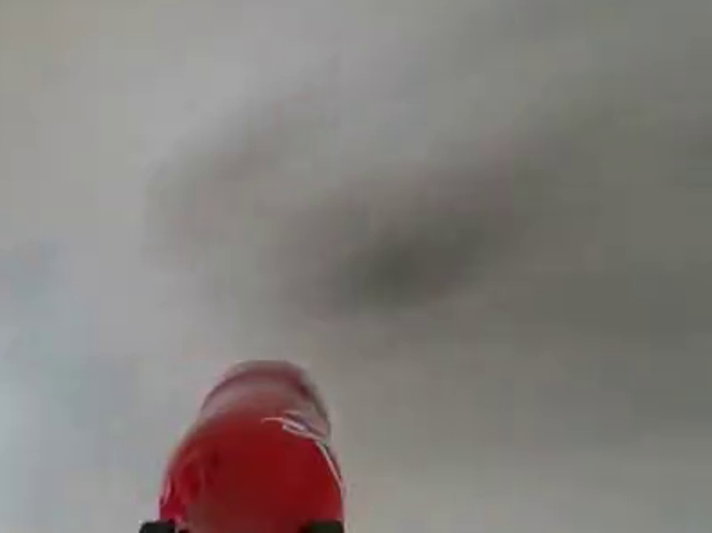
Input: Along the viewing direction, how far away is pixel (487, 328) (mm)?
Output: About 529 mm.
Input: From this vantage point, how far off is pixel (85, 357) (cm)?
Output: About 77.1 cm.
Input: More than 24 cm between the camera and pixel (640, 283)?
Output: Yes.
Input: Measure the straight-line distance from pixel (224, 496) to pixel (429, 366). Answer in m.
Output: About 0.426 m.
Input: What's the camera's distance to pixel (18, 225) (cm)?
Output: About 72.1 cm.
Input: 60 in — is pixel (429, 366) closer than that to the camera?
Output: Yes.
